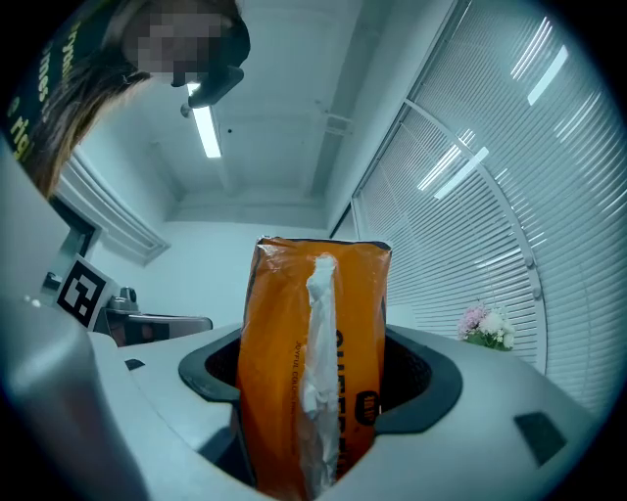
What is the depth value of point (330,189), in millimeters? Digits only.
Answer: 2601
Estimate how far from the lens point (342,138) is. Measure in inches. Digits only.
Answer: 79.5
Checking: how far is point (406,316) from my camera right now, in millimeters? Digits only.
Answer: 525
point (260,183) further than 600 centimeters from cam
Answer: No
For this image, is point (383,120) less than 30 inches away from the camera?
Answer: No
